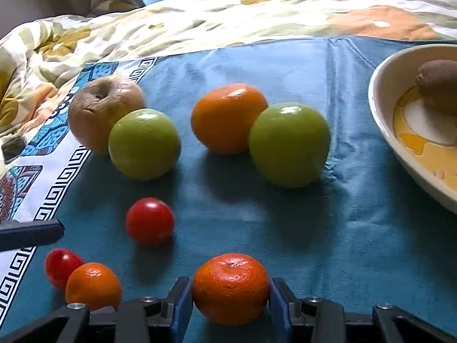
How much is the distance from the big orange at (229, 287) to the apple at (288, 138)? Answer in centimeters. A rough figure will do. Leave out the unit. 10
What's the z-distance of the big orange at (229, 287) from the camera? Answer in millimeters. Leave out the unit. 134
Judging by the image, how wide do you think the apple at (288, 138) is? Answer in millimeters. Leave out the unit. 50
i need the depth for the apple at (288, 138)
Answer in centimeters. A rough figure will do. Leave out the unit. 19
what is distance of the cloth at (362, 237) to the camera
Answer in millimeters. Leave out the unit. 179
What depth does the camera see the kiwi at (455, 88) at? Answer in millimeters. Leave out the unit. 190
